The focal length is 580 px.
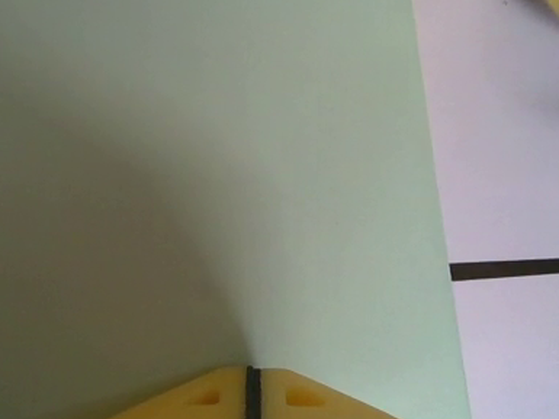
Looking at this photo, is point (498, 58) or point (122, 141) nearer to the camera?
point (122, 141)

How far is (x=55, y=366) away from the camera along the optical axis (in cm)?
7.7

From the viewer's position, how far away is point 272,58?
0.294 ft

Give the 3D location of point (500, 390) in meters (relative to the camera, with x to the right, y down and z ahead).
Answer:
(0.053, 0.044, 0.144)

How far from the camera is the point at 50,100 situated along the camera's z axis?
7.1 cm

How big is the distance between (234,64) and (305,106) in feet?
0.050

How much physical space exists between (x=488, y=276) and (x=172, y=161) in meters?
0.084

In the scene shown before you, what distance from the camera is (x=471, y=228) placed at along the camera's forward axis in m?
0.127

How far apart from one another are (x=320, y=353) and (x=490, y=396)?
0.059 metres

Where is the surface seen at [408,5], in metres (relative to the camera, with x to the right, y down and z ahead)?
(0.024, -0.038, 0.106)

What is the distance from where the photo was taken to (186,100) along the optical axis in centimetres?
8.2

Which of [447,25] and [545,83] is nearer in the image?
[447,25]

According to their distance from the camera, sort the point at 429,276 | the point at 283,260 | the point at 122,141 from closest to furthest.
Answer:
the point at 122,141 → the point at 283,260 → the point at 429,276

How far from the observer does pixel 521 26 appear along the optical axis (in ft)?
0.417

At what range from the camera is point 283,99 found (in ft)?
0.302

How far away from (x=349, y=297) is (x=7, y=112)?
0.221 ft

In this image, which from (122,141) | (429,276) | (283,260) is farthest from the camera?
(429,276)

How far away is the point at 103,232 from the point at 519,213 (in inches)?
3.92

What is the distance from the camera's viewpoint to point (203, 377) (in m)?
0.086

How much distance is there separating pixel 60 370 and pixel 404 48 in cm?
8.0

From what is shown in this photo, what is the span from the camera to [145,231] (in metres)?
0.081

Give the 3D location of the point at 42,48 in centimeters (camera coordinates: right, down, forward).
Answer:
(-3.0, -2.0, 6.9)
